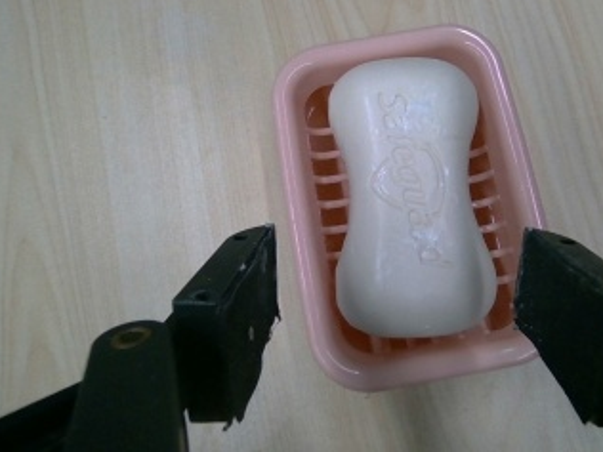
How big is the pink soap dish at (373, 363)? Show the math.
Physical size: about 11.9 cm
Opposite edges: (384, 37), (443, 377)
Size in pixels = sqrt((443 - 384)^2 + (377 - 37)^2) = 345 px
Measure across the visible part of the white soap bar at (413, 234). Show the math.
Physical size: about 8.9 cm
Opposite edges: (406, 57), (418, 336)
Size in pixels = sqrt((418 - 406)^2 + (336 - 57)^2) = 279 px
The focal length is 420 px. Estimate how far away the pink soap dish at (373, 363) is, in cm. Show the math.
Distance from the camera = focal length * physical size / size in pixels = 420 * 11.9 / 345 = 14.5 cm
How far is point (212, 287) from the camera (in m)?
0.072
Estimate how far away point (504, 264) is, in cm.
15.1
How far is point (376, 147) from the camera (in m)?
0.130
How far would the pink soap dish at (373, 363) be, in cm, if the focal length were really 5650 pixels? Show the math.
Distance from the camera = focal length * physical size / size in pixels = 5650 * 11.9 / 345 = 194.9 cm
